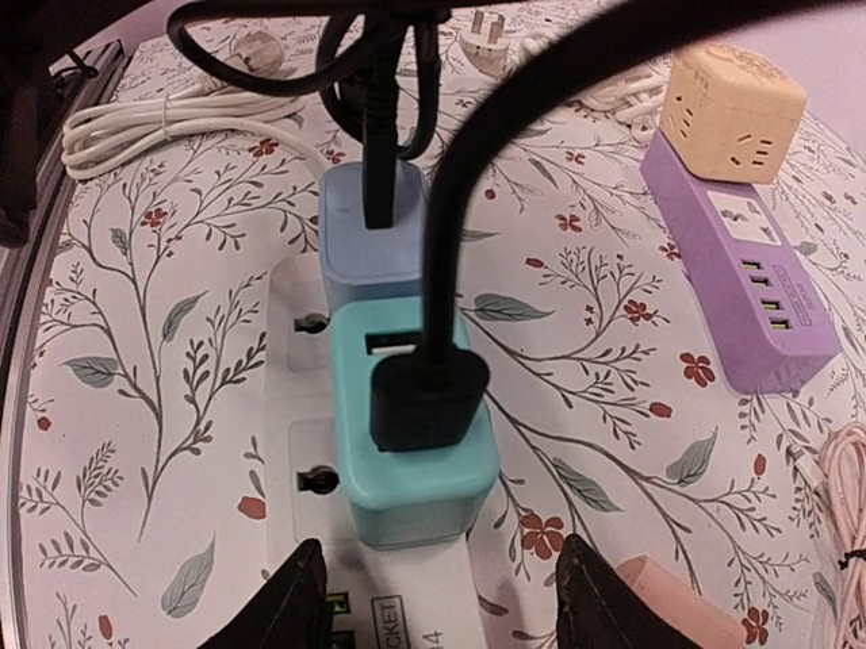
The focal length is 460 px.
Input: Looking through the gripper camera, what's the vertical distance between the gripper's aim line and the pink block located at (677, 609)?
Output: Offset is 2.1 cm down.
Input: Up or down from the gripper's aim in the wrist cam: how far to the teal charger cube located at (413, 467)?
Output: 3.7 cm up in the wrist view.
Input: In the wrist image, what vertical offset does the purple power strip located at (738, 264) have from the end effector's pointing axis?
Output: Roughly 4.0 cm up.
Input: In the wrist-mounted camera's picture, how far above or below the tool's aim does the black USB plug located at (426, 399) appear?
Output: Around 5.2 cm up, I think.
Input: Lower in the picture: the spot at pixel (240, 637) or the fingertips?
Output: In the picture, the spot at pixel (240, 637) appears lower than the fingertips.
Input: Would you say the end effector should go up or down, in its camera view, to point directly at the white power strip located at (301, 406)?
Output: Up from the camera's view.
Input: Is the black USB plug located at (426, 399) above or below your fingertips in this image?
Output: In the image, the black USB plug located at (426, 399) is above the fingertips.
